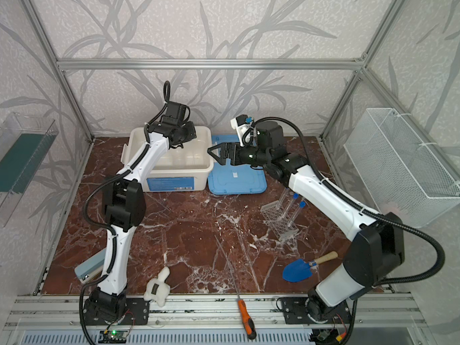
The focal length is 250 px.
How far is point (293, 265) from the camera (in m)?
0.861
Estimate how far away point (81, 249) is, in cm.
87.9
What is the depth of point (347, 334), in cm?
70.8
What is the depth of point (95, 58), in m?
0.965
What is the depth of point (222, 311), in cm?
76.6
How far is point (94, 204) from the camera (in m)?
0.995
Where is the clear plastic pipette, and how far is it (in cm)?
(230, 265), 84.0 cm
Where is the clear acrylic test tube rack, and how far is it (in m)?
(281, 220), 0.943 m
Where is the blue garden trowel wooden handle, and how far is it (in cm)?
(298, 270), 84.1 cm
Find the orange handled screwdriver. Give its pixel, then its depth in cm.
(249, 325), 70.7 cm
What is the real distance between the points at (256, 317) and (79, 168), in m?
0.952
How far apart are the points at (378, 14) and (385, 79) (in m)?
0.225
